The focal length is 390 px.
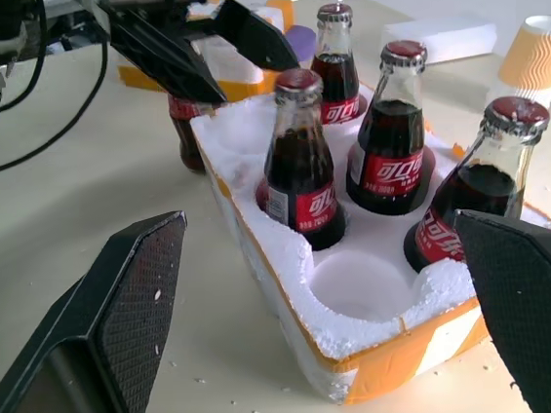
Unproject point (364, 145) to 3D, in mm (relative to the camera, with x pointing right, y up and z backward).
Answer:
(64, 44, -278)

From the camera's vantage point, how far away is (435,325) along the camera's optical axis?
0.207m

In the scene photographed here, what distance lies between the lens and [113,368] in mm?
60

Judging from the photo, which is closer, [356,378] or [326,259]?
[356,378]

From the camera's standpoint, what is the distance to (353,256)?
0.890 feet

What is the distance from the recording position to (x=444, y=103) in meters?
0.525

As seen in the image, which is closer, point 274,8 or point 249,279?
point 249,279

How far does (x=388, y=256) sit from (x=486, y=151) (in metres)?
0.099

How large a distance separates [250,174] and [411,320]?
157mm

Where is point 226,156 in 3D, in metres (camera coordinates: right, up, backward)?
(-0.040, 0.042, -0.316)

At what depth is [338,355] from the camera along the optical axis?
0.190 meters

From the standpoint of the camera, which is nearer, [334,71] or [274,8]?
[334,71]

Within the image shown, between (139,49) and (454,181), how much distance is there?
0.186 meters

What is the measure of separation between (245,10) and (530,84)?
39.1 centimetres

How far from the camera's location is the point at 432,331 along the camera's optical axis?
21.3 centimetres

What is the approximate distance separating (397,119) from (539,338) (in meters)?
0.209

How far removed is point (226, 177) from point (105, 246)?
22.6 centimetres

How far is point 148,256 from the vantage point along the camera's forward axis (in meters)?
0.075

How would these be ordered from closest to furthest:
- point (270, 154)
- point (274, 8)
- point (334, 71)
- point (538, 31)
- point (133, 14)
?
point (133, 14) < point (270, 154) < point (334, 71) < point (538, 31) < point (274, 8)

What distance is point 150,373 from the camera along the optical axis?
7.3cm

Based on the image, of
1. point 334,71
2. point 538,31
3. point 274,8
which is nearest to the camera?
point 334,71

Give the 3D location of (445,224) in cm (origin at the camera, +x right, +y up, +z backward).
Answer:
(10.0, -1.1, -23.1)

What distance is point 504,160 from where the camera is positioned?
0.202 m
